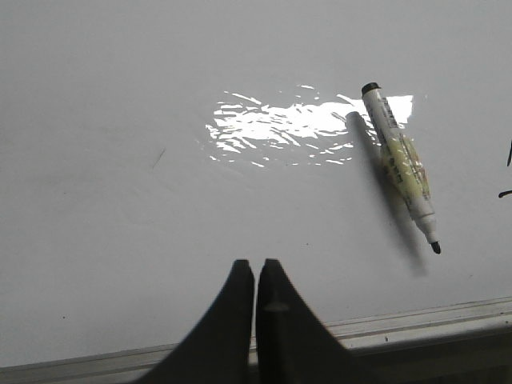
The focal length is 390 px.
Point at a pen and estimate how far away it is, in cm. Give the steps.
Pixel: (404, 168)
Edge pixels: (365, 85), (438, 241)
Apparent span = √((438 − 365)² + (241 − 85)²) = 172 px
Physical span ≈ 12.1 cm
Depth = focal length × physical span / apparent span = 390 × 12.1 / 172 = 27.4 cm
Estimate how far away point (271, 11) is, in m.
0.338
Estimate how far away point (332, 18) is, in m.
0.342
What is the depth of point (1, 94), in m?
0.278
